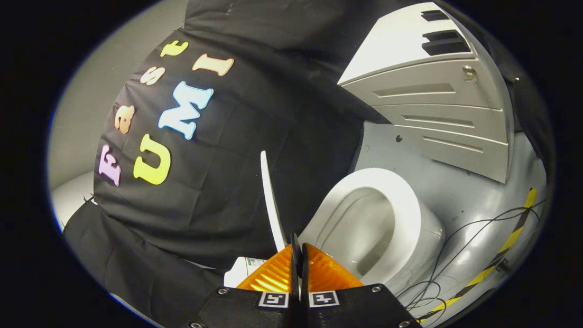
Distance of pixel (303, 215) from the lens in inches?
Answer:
45.6 in
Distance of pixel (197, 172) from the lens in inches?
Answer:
36.9 in
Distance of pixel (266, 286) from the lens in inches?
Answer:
3.1 in
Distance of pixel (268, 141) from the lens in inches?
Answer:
41.9 in
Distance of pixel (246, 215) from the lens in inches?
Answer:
41.0 in
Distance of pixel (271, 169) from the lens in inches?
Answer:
42.5 in
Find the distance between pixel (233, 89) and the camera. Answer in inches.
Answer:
38.4 in
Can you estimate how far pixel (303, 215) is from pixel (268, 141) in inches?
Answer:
24.5 in
